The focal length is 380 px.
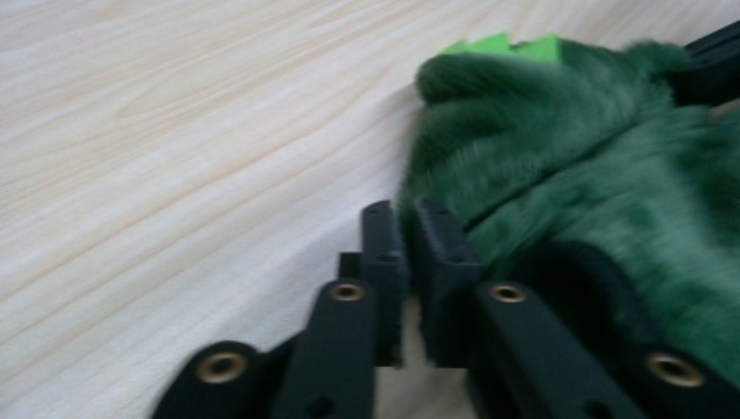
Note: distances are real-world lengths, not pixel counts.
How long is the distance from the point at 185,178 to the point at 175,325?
54 millimetres

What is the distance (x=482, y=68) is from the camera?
124 mm

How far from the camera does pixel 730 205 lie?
0.090m

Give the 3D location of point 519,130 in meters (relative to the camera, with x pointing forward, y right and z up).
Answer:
(0.116, 0.046, 0.025)

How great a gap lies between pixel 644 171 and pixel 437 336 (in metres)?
0.073

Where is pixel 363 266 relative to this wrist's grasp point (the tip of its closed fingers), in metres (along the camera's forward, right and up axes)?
(-0.034, -0.011, -0.004)

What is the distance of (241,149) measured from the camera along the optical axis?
14.7 cm

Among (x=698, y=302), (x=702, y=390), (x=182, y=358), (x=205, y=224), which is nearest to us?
(x=702, y=390)

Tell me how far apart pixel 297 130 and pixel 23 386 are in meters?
0.115

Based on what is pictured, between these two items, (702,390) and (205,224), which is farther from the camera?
(205,224)

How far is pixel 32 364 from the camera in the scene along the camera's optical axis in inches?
4.00

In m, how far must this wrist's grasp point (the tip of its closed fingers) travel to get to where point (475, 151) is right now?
0.034

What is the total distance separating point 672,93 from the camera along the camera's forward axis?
0.503ft

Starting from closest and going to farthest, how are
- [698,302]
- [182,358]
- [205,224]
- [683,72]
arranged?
[698,302] < [182,358] < [205,224] < [683,72]

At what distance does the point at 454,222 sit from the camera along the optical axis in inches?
3.58

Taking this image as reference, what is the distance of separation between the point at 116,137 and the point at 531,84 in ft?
0.497

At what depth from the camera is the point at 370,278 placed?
8.0cm

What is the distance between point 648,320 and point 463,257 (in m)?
0.035

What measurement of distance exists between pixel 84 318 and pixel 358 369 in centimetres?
9.8

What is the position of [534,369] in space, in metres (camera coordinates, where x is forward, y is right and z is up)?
(0.053, 0.023, -0.023)

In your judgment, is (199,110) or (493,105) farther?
(199,110)

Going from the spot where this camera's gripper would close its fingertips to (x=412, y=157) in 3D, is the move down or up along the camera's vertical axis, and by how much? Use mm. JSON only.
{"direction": "up", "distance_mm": 26}

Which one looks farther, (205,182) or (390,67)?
(390,67)

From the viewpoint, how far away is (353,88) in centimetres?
17.3

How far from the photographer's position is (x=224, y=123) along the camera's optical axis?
15.4 cm

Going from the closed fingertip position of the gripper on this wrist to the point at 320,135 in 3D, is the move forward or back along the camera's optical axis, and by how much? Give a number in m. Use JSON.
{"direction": "forward", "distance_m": 0.042}

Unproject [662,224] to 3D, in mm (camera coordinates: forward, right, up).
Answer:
(89, 69, -3)
